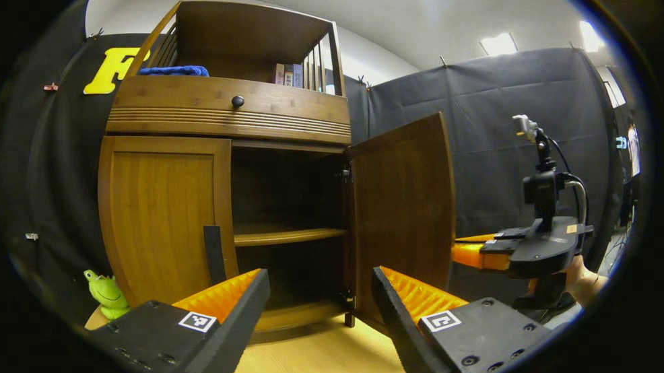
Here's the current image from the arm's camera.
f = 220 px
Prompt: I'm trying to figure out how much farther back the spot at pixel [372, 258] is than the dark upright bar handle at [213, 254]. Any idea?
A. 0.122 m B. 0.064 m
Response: A

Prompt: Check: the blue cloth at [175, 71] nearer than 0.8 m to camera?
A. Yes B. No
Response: A

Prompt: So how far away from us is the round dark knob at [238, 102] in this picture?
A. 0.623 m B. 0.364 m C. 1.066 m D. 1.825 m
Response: B

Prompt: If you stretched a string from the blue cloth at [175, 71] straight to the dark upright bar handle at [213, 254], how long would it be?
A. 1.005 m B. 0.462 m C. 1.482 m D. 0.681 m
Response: B

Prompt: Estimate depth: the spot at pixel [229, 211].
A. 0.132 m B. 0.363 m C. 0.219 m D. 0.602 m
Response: B

